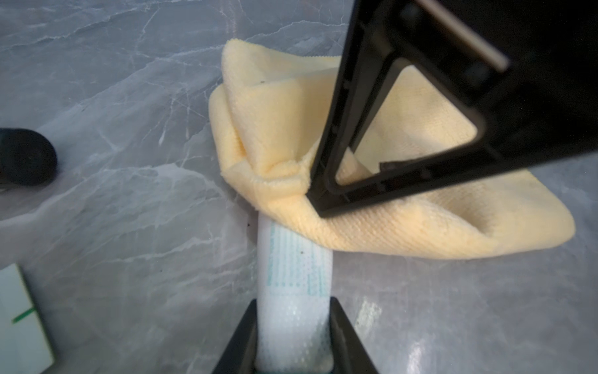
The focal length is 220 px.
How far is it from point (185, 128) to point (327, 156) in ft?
0.35

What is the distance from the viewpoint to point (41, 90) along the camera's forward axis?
0.15 metres

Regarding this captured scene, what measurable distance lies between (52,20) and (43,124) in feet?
0.41

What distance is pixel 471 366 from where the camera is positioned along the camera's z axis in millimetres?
102

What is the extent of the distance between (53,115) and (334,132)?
183 millimetres

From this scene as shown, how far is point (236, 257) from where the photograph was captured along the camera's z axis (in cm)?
11.3

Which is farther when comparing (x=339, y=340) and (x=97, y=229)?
(x=97, y=229)

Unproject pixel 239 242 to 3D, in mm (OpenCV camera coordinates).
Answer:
(-31, 27, 116)

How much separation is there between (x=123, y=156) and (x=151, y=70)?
0.08m

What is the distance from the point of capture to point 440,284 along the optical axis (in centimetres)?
11.7

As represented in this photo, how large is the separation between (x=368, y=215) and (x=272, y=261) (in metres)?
0.04

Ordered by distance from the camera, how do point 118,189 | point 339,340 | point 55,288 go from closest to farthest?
point 339,340
point 55,288
point 118,189

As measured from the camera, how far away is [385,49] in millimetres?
72

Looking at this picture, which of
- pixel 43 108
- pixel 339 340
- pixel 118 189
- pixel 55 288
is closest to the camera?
pixel 339 340

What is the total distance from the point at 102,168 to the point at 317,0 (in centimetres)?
26.7

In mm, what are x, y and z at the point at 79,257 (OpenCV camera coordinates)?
(-104, 31, 105)

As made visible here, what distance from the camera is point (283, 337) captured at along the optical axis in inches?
3.13

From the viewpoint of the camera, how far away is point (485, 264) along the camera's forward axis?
126 mm

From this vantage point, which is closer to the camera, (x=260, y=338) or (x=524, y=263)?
(x=260, y=338)

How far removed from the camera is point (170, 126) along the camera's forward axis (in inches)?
5.80

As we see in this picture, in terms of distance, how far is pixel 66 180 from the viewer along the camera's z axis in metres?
0.12

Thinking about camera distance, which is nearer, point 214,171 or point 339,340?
point 339,340

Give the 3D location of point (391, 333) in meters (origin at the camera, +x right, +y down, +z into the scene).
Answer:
(0.042, 0.063, 0.104)
